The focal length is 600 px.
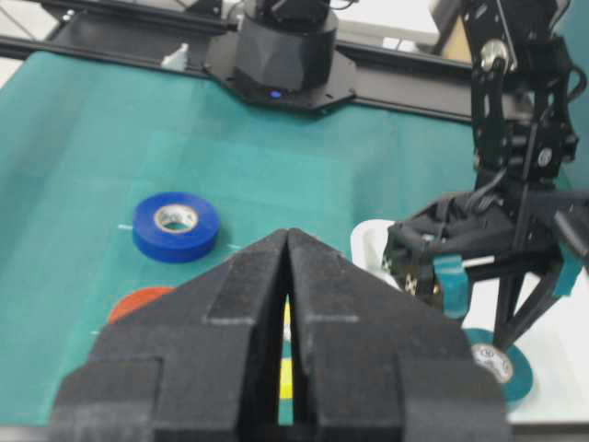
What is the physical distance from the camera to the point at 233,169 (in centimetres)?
61.4

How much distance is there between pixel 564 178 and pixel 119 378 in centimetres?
73.9

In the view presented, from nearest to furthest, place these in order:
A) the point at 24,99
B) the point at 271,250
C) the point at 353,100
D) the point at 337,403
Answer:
1. the point at 337,403
2. the point at 271,250
3. the point at 24,99
4. the point at 353,100

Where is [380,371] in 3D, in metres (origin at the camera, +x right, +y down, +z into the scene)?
(0.012, 0.020, 0.082)

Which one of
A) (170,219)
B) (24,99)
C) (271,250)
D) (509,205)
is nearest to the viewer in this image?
(271,250)

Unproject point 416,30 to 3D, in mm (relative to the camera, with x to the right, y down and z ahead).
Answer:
(222, -350, 1058)

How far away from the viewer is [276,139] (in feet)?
2.199

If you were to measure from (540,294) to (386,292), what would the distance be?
33.5cm

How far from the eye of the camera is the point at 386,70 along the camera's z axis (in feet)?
2.793

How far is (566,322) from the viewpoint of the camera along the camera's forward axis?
0.525 meters

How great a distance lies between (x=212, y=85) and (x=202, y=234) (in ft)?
0.946

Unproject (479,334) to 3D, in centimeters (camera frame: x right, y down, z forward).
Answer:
(15.2, 8.5, 48.2)

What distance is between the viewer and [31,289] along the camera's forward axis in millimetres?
454

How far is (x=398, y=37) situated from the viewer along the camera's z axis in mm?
1063

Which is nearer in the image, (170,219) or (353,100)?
(170,219)

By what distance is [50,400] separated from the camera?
390 millimetres

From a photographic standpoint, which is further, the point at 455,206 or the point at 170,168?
the point at 170,168

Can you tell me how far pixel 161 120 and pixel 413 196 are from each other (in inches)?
11.27

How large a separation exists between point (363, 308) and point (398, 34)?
104.1 centimetres

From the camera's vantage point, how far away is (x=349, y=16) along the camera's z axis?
1046 millimetres

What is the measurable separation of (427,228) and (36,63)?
0.516 m

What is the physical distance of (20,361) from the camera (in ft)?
1.338

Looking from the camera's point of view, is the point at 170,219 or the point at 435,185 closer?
the point at 170,219
